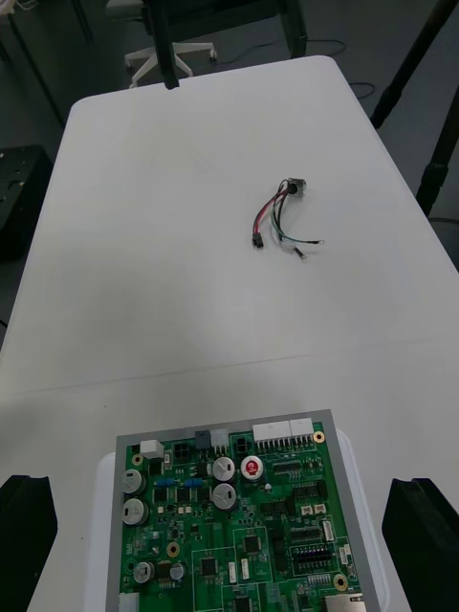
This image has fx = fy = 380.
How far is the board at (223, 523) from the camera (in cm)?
29.9
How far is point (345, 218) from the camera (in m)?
0.65
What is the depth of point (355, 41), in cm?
280.8
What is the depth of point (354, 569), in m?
0.26
